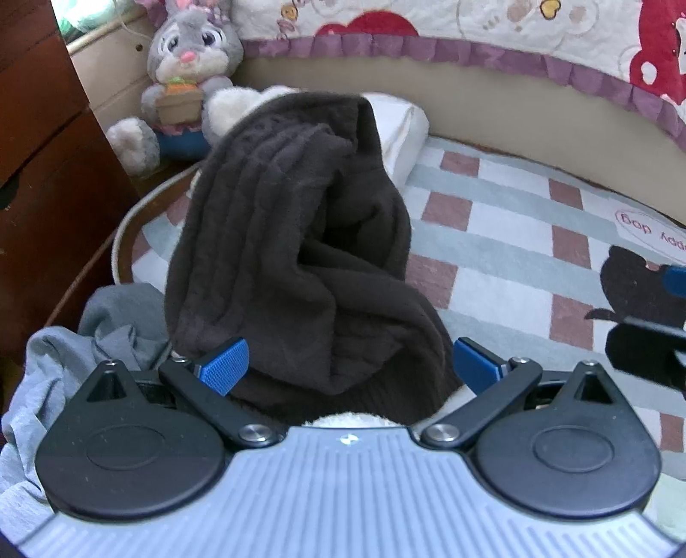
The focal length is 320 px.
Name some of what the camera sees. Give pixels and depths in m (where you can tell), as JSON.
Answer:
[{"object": "checked bed cover", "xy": [493, 241], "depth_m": 0.440}, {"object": "grey garment", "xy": [64, 365]}, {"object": "dark brown knitted garment", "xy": [296, 258]}]

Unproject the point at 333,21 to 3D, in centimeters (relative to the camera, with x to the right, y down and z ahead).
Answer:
(-3.0, -49.8, 49.8)

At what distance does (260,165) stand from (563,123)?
0.501 m

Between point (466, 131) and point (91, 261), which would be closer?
point (91, 261)

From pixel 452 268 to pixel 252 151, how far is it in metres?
0.293

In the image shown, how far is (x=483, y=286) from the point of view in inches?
15.79

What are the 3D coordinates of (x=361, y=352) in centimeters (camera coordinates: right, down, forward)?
(1.1, 7.2, 28.8)

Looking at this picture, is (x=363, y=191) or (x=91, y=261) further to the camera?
(x=91, y=261)

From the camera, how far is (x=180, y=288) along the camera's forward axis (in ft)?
0.926

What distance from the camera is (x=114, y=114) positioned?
0.519 meters

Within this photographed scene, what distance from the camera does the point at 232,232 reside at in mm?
260

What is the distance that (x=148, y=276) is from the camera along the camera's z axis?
1.360ft

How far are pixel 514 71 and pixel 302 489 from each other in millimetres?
586

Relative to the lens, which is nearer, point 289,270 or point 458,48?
point 289,270

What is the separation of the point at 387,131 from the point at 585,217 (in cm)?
38.0

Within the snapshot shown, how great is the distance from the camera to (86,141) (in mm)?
321

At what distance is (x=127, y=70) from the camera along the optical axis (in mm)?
494

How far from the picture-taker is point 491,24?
0.363m
